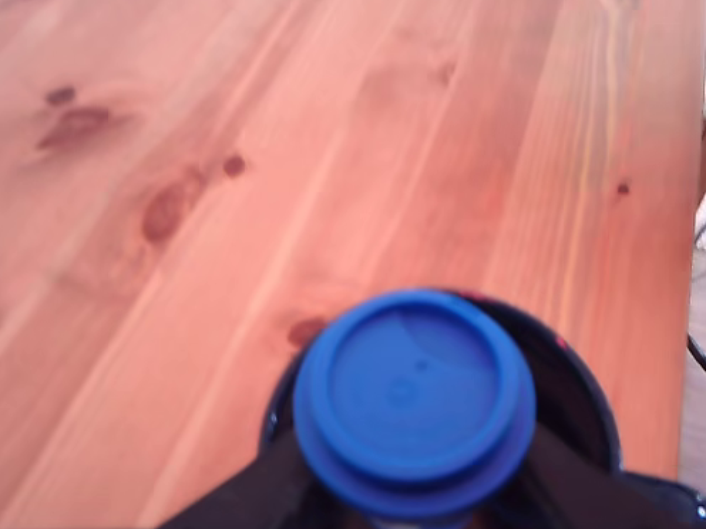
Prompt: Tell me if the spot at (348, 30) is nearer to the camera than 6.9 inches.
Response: no

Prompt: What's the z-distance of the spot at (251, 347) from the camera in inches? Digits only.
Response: 10.4

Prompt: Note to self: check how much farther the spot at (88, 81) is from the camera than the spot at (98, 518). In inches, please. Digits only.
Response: 5.0

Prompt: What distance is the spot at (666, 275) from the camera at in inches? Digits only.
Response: 10.9

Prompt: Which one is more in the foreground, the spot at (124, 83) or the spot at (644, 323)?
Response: spot at (644, 323)

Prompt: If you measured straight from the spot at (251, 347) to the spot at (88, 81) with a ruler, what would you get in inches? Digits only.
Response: 7.5

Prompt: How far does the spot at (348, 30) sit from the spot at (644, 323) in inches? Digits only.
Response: 9.2

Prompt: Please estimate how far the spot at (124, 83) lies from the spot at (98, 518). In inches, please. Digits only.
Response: 9.0

